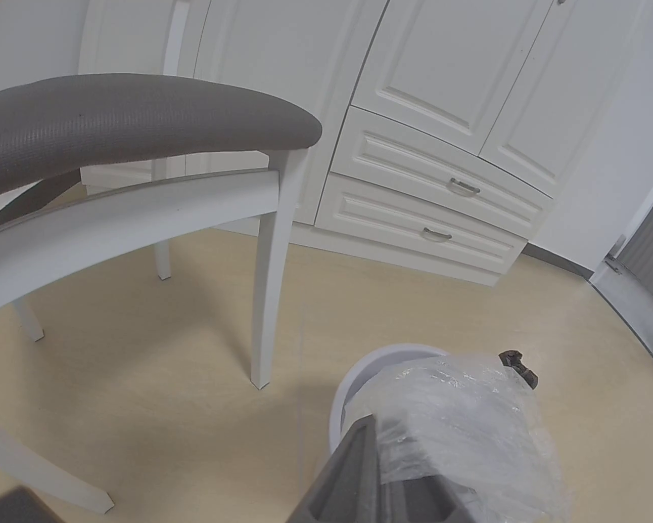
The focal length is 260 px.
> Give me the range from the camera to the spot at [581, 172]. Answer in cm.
113.5
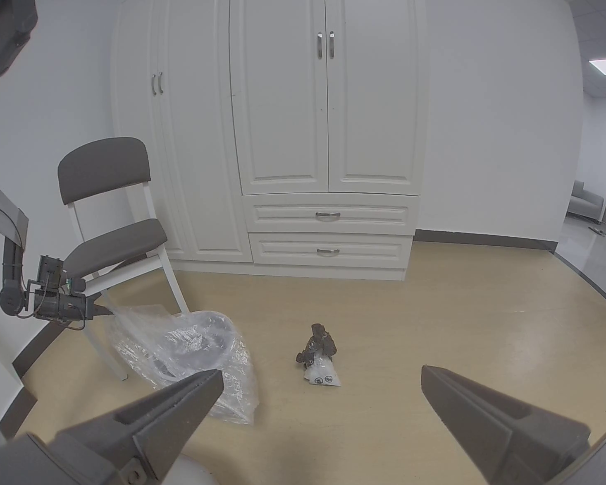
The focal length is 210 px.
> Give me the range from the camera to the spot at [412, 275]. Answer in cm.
107.4
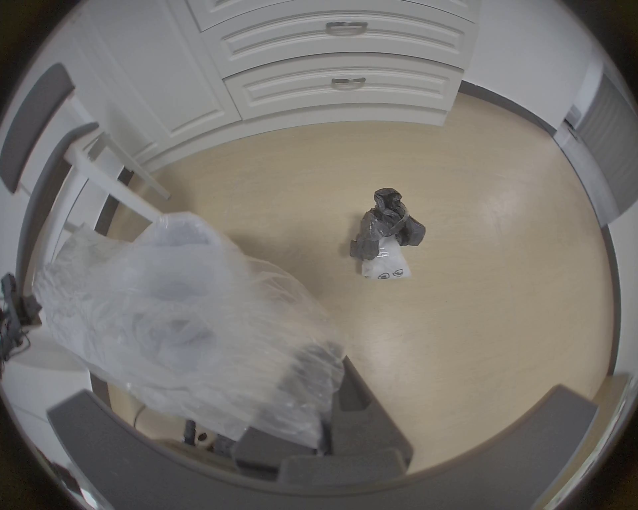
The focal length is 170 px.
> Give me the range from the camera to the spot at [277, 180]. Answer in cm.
49.3
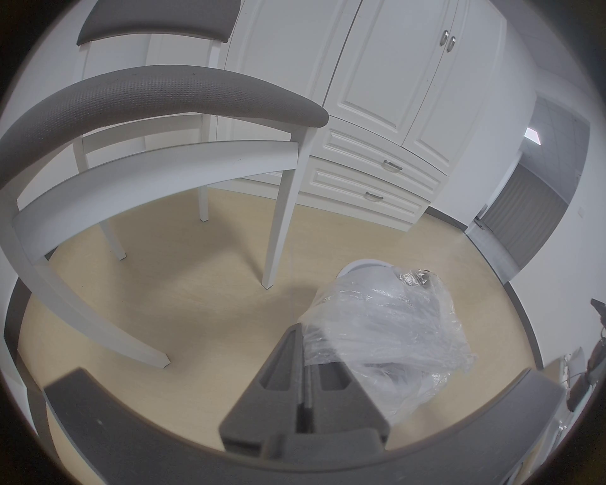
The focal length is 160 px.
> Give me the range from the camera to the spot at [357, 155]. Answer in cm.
64.8
